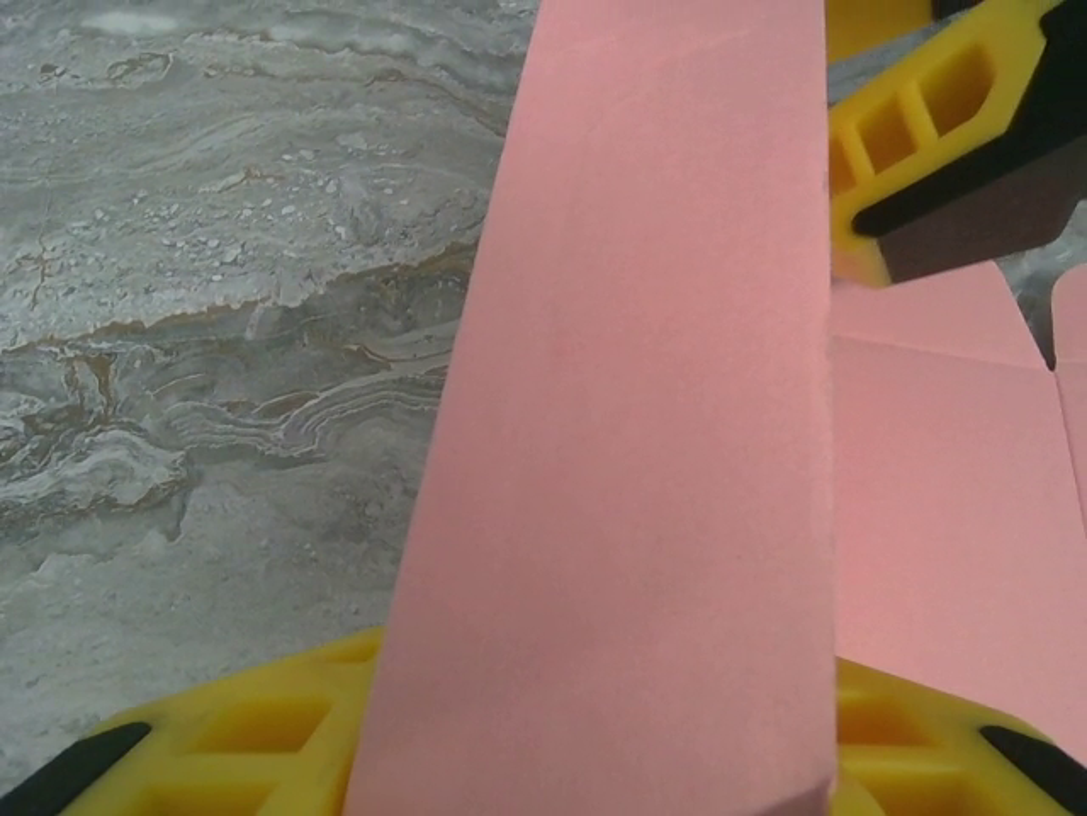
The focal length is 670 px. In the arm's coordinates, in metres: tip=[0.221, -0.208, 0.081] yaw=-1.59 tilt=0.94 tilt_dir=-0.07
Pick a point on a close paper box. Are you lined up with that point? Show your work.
Close paper box: at (646, 427)
Spot straight below the gripper: (561, 660)
Offset right in the image ≈ 0.006 m
Offset up in the image ≈ 0.014 m
Image right, in the arm's axes = (cos(yaw), sin(yaw)) = (cos(-1.59), sin(-1.59)) = (-0.019, -1.000)
Image up, in the arm's axes = (-sin(yaw), cos(yaw)) = (1.000, -0.019)
Move = offset right * image right + offset up * image up = 0.006 * (-0.019, -1.000) + 0.014 * (1.000, -0.019) = (0.014, -0.006) m
Target = tip + move = (0.221, -0.208) + (0.014, -0.006) = (0.235, -0.214) m
Length of the move = sqrt(0.014^2 + (-0.006)^2) = 0.015 m
Lined up (within 0.02 m)? 0.015 < 0.02, so yes
